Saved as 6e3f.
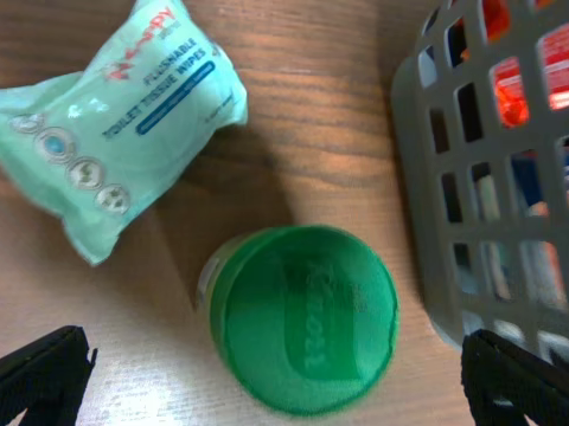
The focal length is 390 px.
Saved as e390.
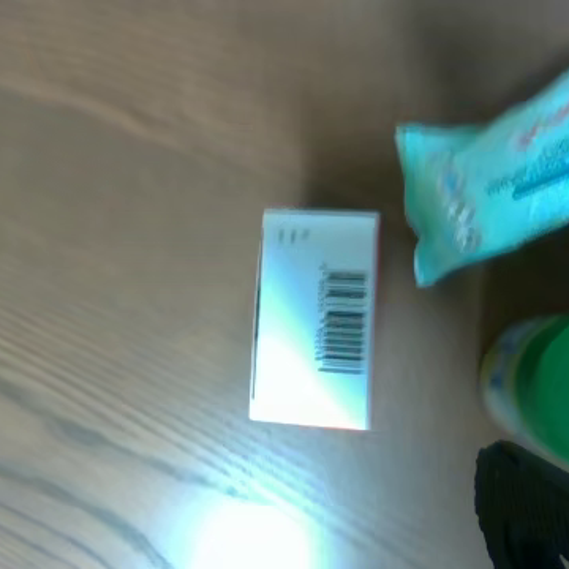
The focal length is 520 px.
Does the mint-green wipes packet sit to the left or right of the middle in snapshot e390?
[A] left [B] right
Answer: B
